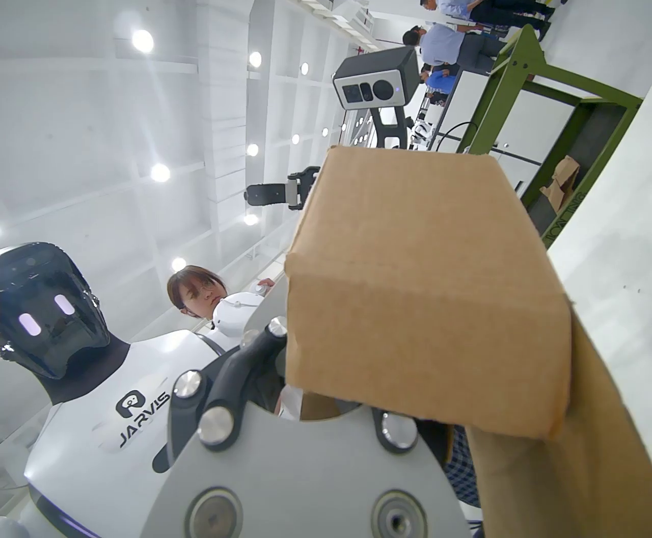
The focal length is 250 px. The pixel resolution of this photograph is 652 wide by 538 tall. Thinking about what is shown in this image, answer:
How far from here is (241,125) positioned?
4.08m

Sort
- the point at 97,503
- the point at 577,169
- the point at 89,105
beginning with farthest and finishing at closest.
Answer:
1. the point at 89,105
2. the point at 577,169
3. the point at 97,503

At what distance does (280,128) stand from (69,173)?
3370 millimetres

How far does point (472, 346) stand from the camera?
6.3cm

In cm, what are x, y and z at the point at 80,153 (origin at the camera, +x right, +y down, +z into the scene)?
(-270.4, -121.7, 260.0)

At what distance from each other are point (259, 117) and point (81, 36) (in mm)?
2478

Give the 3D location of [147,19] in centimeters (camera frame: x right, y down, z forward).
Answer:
(-199.1, -282.0, 257.7)

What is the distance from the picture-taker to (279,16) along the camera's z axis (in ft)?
12.19

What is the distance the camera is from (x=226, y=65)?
3489 mm

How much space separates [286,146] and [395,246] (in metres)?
5.47

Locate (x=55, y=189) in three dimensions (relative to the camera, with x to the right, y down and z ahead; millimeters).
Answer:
(-2915, -784, 2515)

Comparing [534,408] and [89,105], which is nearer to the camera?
[534,408]

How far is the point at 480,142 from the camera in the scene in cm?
60.0

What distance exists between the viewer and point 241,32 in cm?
344.7

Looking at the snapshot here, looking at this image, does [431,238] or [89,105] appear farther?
[89,105]

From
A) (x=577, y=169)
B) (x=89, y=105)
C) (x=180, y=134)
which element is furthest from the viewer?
(x=180, y=134)

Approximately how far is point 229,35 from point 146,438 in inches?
187.21

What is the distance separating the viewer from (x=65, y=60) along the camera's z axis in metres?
2.15

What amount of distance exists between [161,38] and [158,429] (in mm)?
4245

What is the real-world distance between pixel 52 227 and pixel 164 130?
1.82 m

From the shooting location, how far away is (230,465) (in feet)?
0.17

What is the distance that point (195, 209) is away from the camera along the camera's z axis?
13.433ft

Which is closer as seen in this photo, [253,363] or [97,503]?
[253,363]
